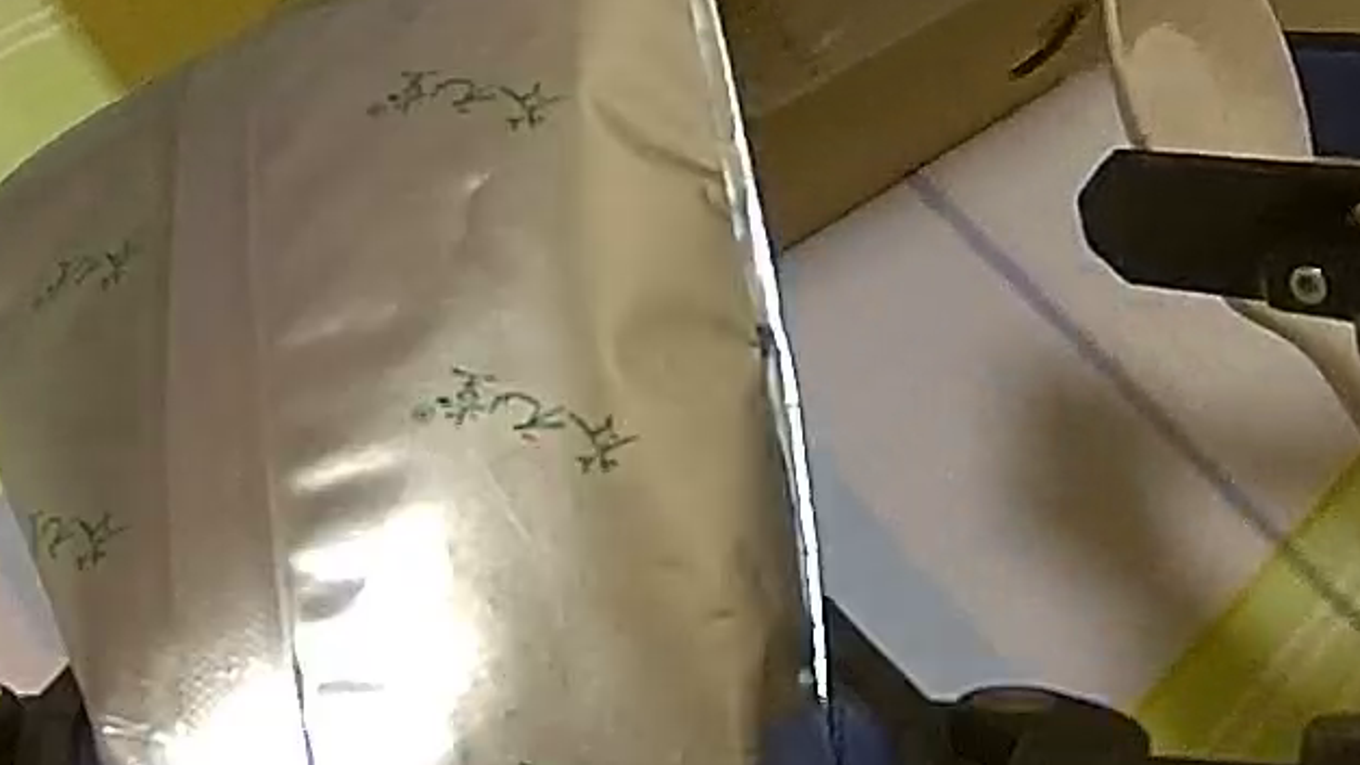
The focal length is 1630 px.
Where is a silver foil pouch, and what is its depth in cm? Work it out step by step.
Pixel: (385, 393)
Edge pixels: (39, 569), (796, 410)
Span in pixels = √((796 − 39)² + (569 − 410)²) = 774 px
True span ≈ 6.1 cm
Distance = focal length × true span ÷ span in pixels = 1630 × 6.1 ÷ 774 = 12.8 cm
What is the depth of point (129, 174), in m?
0.14
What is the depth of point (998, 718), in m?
0.11
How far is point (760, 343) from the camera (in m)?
0.13
